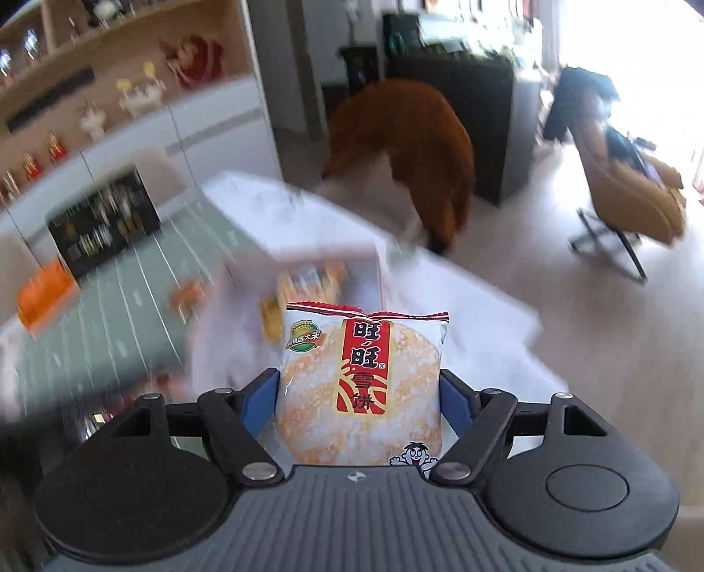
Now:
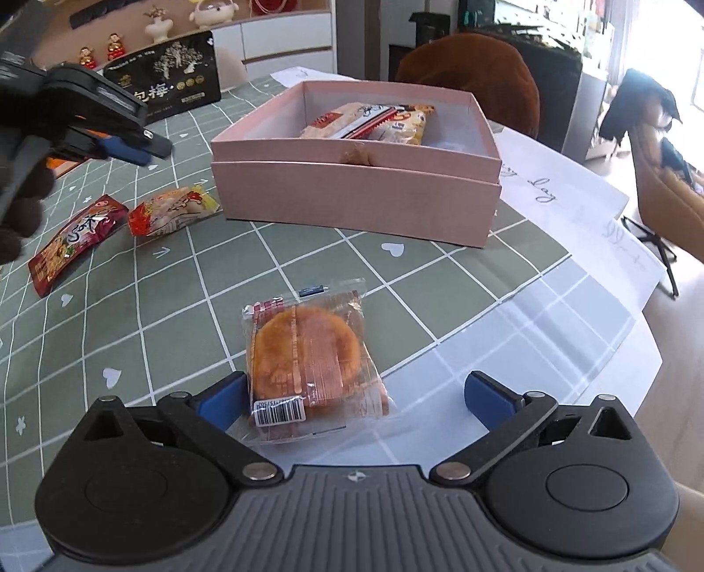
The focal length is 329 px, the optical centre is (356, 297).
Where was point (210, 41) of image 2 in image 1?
[137, 176]
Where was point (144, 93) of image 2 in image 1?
[90, 239]
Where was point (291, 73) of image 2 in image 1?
[221, 188]
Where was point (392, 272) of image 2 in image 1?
hidden
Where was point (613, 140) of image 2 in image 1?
[554, 140]
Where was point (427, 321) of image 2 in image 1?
hidden
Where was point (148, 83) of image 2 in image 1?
[92, 229]
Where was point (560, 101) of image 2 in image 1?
[496, 114]
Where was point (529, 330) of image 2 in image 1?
hidden
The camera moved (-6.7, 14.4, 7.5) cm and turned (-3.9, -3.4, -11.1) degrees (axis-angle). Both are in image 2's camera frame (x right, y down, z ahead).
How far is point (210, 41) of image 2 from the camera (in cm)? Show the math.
In image 1: (137, 176)
Lens distortion: too large to triangulate
Estimated depth ~ 44.3 cm
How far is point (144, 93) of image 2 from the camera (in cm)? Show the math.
In image 1: (90, 239)
Lens distortion: too large to triangulate
Estimated depth ~ 44.3 cm
